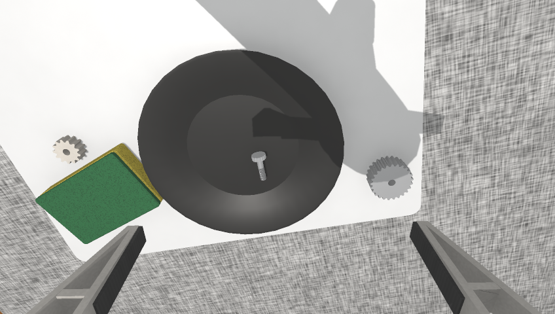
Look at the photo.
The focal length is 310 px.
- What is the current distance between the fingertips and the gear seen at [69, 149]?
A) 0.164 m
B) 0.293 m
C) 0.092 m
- B
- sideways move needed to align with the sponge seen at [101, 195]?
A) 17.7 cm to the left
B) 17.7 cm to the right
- A
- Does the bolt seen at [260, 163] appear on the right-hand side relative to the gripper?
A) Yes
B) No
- B
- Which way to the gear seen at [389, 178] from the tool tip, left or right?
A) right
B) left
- A
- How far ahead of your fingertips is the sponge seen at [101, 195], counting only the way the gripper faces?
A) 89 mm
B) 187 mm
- B
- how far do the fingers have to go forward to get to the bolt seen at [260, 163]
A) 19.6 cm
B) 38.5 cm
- A
